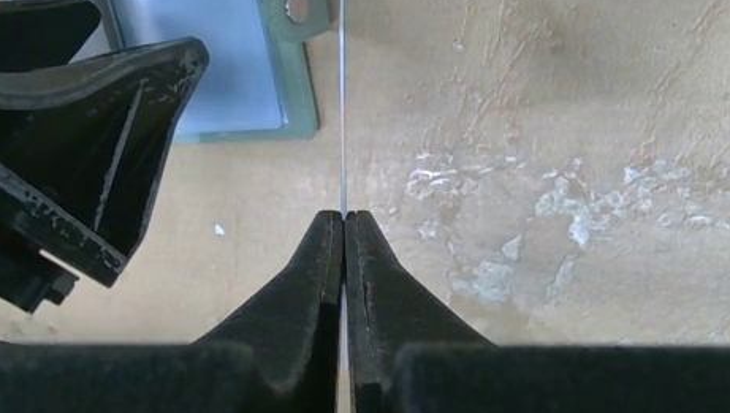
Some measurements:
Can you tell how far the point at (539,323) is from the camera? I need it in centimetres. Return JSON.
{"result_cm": 25.8}
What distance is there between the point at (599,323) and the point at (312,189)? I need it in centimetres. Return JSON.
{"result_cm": 12.0}
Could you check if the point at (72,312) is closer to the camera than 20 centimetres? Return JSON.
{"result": false}
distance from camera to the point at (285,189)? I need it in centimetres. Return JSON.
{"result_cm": 28.8}
